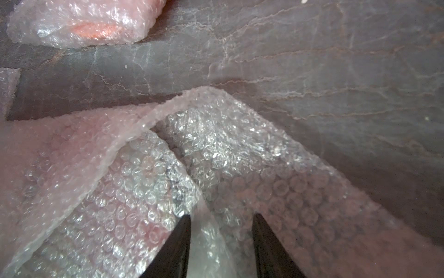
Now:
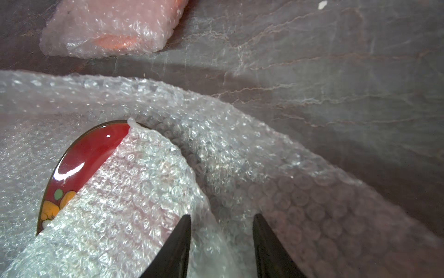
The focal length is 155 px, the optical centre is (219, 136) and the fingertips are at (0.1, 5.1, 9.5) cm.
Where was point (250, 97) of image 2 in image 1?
[234, 90]
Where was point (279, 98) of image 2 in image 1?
[262, 91]
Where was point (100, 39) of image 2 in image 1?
[76, 27]
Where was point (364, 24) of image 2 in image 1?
[344, 19]
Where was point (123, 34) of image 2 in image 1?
[101, 21]
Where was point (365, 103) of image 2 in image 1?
[344, 96]
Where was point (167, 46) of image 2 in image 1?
[150, 37]
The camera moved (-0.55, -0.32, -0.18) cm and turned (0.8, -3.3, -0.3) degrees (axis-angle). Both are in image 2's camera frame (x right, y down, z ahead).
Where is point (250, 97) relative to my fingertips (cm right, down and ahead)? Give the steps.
In image 1: (234, 90)
Lens distortion: small
Without the rotation = (234, 90) rotated by (-0.8, 3.3, 0.3) degrees = (243, 92)
Shift in x = 243 − 250 = -7 px, too small to triangulate
Depth by eye ≈ 12.7 cm
Right of the camera ≈ 2.5 cm
Down from the camera ≈ -3.0 cm
From the fingertips = (right, down, depth) − fingertips = (2.5, -3.0, 12.7) − (0.1, 5.1, 9.5) = (2.4, -8.1, 3.2) cm
Between the fingers? no
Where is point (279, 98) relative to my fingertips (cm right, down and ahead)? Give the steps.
In image 1: (262, 91)
Lens distortion: small
Without the rotation = (262, 91) rotated by (-0.8, 3.3, 0.3) degrees = (272, 93)
Shift in x = 272 − 279 = -7 px, too small to triangulate
Depth by eye ≈ 12.0 cm
Right of the camera ≈ 4.6 cm
Down from the camera ≈ -2.7 cm
From the fingertips = (right, down, depth) − fingertips = (4.6, -2.7, 12.0) − (0.1, 5.1, 9.5) = (4.5, -7.8, 2.5) cm
Between the fingers? no
